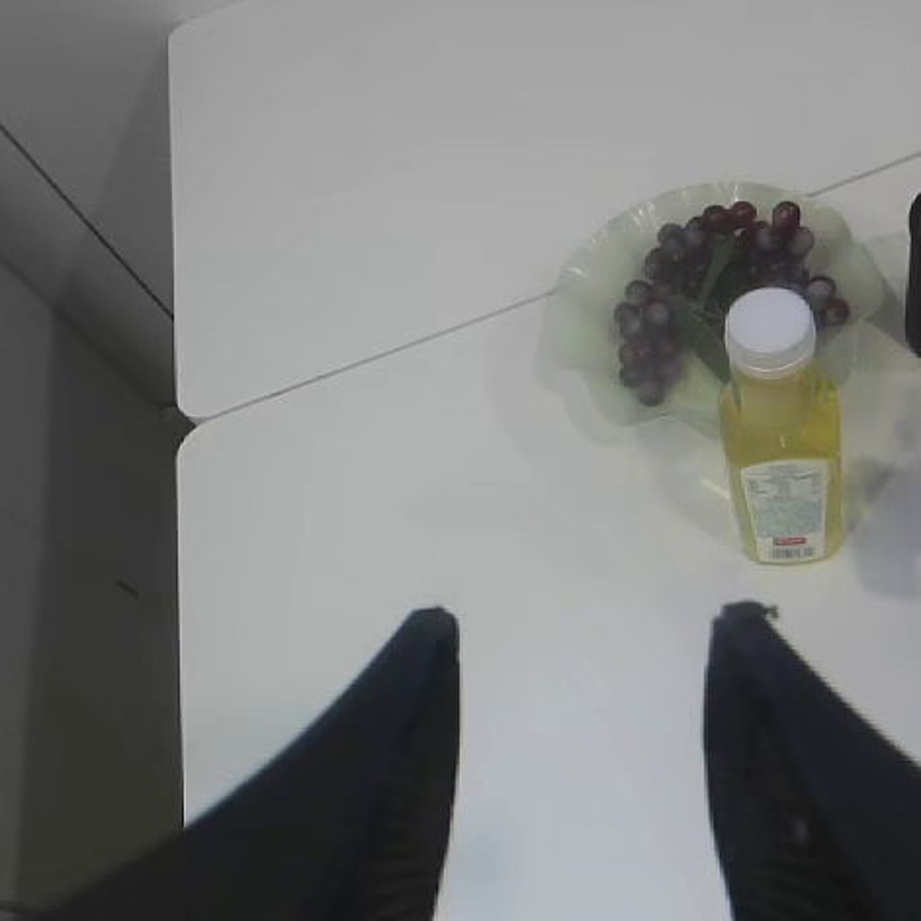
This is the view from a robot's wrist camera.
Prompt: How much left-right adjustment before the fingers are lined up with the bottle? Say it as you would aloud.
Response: right four inches

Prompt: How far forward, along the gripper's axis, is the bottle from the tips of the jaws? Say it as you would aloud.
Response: thirteen inches

